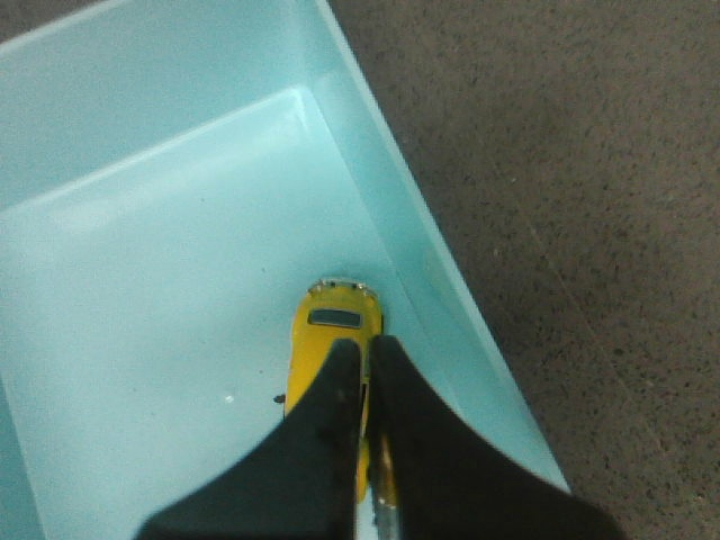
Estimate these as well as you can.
If I'm looking through this camera, how far away is the spot at 313,187?
Options: 63.5 cm | 31.2 cm
Answer:
31.2 cm
Give me the depth of the spot at 144,21.
Options: 11.7 cm | 24.8 cm | 36.1 cm | 17.0 cm
Answer:
24.8 cm
Find the distance between the spot at 470,197 and the camera.
Options: 8.2 cm | 12.8 cm | 20.0 cm | 31.1 cm
Answer:
31.1 cm
